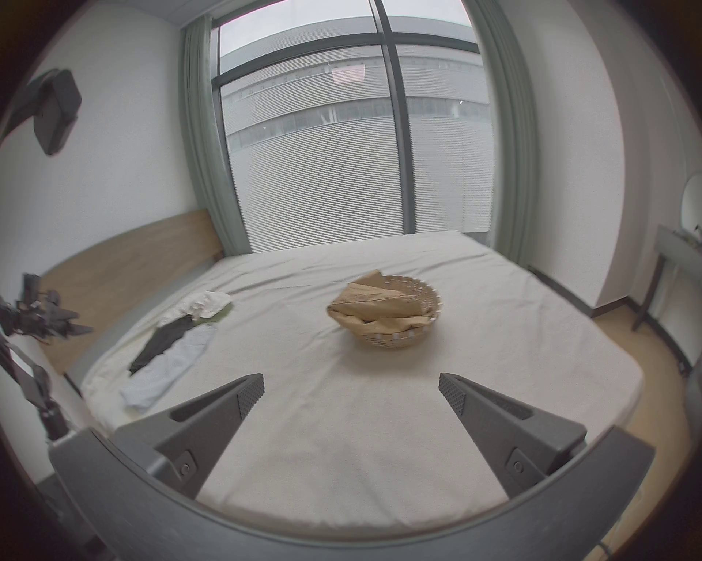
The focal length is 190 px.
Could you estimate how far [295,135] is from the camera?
1.199 m

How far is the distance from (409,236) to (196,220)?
1642 mm

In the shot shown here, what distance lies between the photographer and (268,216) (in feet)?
4.826

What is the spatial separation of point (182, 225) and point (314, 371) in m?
1.444

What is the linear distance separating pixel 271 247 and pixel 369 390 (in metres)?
1.521

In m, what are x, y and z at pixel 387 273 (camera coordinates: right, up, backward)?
(0.159, 0.034, -0.812)

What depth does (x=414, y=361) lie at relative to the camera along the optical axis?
0.401 meters

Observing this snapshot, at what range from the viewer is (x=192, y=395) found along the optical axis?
35.5 centimetres

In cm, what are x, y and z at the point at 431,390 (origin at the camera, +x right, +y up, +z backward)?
(16.2, -21.7, -32.8)

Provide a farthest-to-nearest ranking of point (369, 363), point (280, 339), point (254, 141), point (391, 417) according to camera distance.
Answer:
point (254, 141) > point (280, 339) > point (369, 363) > point (391, 417)

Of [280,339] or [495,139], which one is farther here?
[495,139]

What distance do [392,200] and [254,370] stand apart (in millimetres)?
1431

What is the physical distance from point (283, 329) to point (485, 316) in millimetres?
620

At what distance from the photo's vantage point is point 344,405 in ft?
1.087

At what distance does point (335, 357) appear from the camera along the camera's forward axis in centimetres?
44.5

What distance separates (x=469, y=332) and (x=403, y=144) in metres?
1.277

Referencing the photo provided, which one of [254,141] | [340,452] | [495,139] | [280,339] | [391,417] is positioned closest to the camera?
[340,452]

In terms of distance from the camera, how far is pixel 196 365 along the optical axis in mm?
452

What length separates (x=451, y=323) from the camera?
0.484m

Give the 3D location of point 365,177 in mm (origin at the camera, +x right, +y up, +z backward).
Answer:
(119, 793, -1340)

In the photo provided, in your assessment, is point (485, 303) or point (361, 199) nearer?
point (485, 303)

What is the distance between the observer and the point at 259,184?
53.68 inches

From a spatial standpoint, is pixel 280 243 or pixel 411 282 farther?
pixel 280 243
